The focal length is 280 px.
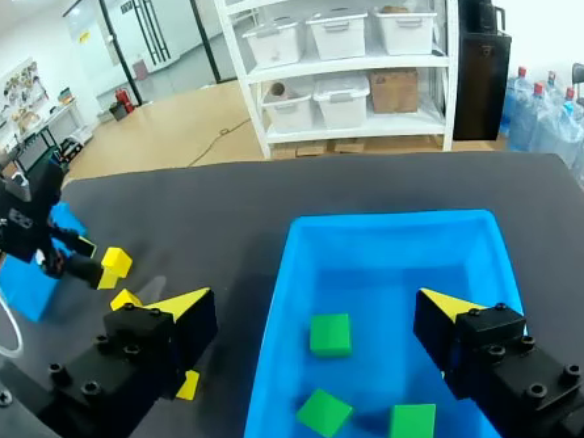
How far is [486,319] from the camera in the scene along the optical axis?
71 millimetres

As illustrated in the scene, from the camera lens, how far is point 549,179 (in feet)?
0.847

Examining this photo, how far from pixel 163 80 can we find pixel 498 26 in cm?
381.4

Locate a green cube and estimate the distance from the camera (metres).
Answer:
(331, 332), 0.208 metres

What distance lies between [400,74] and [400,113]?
253 millimetres

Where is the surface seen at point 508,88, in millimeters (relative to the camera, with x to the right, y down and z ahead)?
(1203, -725, 1076)

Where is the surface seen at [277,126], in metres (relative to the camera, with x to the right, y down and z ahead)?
(-0.092, -0.539, 1.564)

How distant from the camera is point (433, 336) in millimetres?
96

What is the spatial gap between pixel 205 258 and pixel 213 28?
3.325m

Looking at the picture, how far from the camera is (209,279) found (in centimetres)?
30.4

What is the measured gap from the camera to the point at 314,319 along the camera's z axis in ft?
0.715

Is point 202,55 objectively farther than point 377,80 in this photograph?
Yes

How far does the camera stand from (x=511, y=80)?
1.069 meters

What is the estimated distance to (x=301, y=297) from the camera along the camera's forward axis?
0.221 m

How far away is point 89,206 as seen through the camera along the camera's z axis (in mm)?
501

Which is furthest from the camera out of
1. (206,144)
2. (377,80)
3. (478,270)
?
(206,144)

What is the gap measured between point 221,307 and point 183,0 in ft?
11.774

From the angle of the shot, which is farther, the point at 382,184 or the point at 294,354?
the point at 382,184
